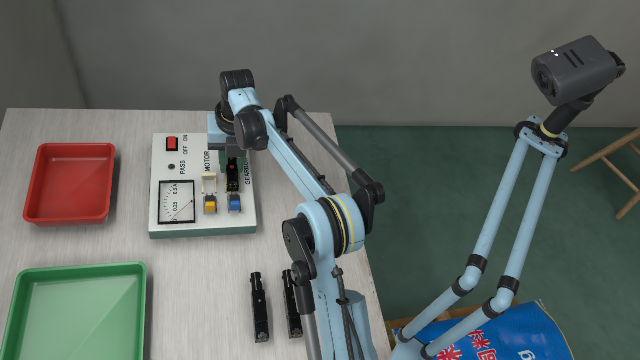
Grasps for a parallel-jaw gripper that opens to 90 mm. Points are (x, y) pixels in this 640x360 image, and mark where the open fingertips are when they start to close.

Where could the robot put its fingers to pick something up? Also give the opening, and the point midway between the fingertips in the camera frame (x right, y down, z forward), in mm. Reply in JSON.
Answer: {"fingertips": [[245, 306], [270, 304]], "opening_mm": 44, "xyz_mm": [-112, 226, 795]}

